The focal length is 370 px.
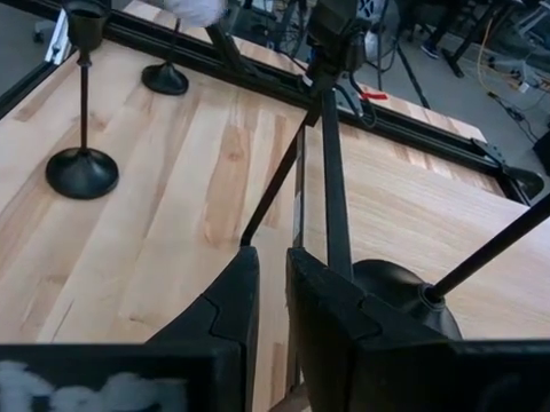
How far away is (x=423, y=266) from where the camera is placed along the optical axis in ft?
0.745

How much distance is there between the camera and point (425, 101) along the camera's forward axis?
3.232 meters

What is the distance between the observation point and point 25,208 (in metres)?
0.312

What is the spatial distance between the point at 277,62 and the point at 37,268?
1.775 ft

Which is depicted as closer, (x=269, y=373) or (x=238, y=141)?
(x=269, y=373)

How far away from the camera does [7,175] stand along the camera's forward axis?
0.326m

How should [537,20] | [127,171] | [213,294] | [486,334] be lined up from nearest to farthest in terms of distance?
[213,294] < [486,334] < [127,171] < [537,20]

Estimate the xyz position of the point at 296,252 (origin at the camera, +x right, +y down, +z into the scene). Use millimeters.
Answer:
(6, 13, 103)

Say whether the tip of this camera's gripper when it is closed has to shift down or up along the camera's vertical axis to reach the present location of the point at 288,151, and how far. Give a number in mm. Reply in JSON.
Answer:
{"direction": "up", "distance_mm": 63}

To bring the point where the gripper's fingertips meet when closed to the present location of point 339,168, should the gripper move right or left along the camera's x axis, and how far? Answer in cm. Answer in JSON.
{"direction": "right", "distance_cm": 3.2}

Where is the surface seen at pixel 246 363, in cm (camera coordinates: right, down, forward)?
(-0.5, 2.8, 6.6)

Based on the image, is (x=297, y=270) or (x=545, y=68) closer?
(x=297, y=270)

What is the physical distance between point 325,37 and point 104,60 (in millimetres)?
317

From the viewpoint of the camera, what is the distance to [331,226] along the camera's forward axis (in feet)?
0.556

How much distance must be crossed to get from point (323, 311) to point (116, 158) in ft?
1.220

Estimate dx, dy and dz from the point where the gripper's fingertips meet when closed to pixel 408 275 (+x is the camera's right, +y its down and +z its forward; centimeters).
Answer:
(6.5, 1.6, 8.3)

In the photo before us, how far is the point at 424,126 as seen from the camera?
0.691 m

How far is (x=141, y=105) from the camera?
0.468m

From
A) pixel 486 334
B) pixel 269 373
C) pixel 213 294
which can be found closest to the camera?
pixel 213 294

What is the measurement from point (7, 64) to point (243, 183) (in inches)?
68.87

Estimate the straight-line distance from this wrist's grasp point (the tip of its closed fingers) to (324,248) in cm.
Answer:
9.8

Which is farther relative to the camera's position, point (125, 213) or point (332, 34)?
point (332, 34)

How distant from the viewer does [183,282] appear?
324 millimetres

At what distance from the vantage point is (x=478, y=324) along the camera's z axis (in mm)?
211

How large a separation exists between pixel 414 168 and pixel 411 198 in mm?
40

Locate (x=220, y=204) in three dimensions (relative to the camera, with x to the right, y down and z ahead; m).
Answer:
(-0.060, -0.002, 0.404)

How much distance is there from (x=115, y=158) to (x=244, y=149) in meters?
0.164
